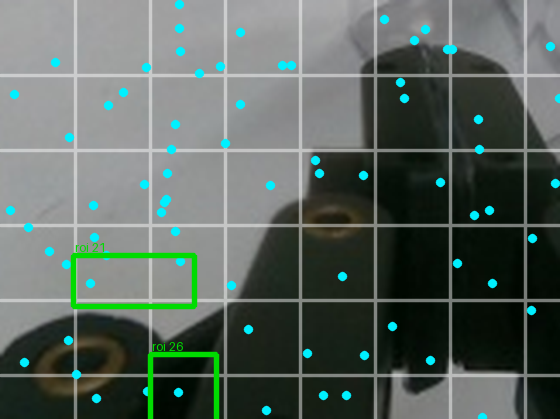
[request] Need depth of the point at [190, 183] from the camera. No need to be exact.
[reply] Close to 0.18 m.
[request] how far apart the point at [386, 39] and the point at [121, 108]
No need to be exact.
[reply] About 0.07 m.
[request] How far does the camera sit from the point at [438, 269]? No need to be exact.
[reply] 0.09 m, roughly.
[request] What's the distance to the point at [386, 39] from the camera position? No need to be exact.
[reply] The depth is 0.19 m.
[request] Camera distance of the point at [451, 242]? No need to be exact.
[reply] 0.09 m.
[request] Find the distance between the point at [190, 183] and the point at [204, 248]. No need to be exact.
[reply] My estimate is 0.02 m.
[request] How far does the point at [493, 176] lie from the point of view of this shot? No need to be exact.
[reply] The depth is 0.08 m.
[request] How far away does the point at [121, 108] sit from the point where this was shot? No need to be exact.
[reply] Looks like 0.19 m.
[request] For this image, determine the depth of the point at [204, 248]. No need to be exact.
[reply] Looks like 0.17 m.
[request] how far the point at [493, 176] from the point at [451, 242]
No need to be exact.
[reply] About 0.01 m apart.
